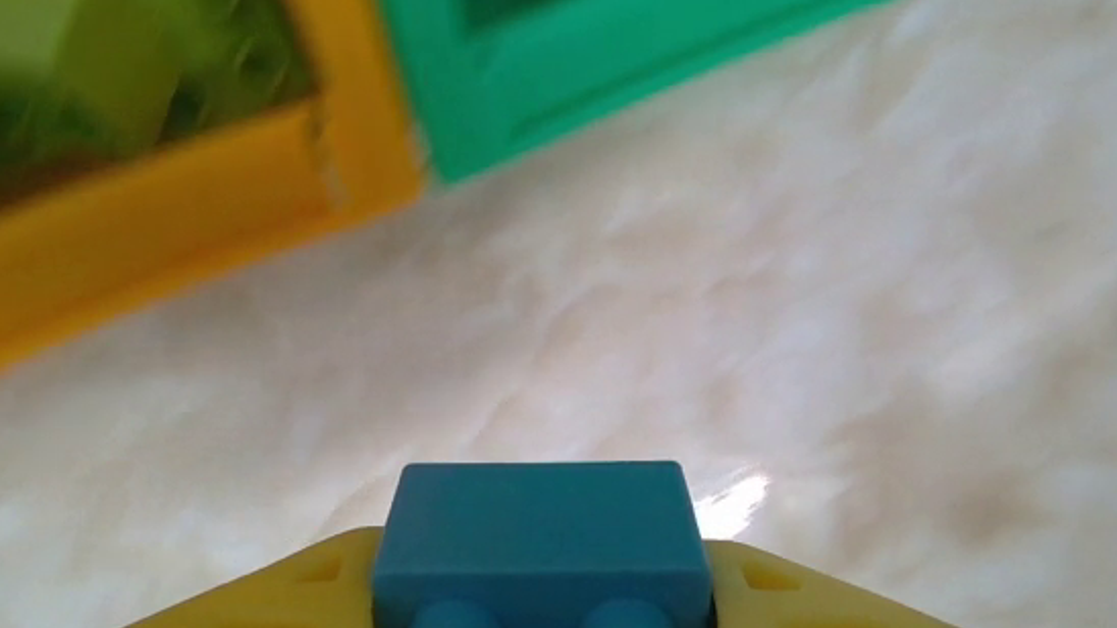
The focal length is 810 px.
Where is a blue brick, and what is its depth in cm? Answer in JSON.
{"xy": [543, 592], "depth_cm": 7.1}
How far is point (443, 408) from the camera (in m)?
0.184
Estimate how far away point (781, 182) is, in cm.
19.7
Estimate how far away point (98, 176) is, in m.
0.128
